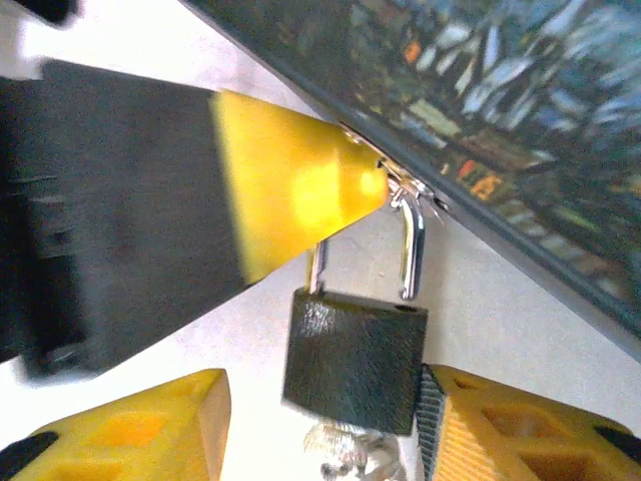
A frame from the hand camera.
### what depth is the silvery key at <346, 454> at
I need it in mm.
94

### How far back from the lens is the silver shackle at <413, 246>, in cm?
9.1

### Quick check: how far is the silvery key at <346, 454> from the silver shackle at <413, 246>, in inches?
2.1

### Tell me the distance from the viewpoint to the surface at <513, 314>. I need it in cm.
11.5

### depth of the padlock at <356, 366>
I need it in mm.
88

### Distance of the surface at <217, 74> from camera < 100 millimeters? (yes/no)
no

